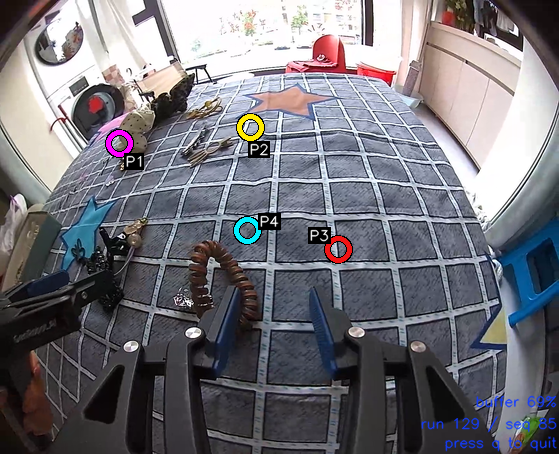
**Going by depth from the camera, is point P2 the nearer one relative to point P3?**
no

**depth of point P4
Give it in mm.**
about 160 mm

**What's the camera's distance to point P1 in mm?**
about 247 mm

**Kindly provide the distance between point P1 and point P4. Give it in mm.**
about 276 mm

